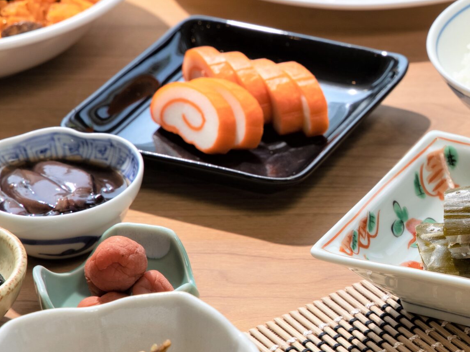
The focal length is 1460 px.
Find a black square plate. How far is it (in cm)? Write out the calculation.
Position in the image: (274, 150)
Edges: (63, 119), (404, 75)
Span in pixels = sqrt((404 - 63)^2 + (119 - 75)^2) = 344 px
Real span: about 16.2 cm
Depth = focal length * real span / span in pixels = 1460 * 16.2 / 344 = 68.8 cm
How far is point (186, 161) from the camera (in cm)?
63.6
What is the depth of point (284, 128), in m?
0.662
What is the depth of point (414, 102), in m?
0.705
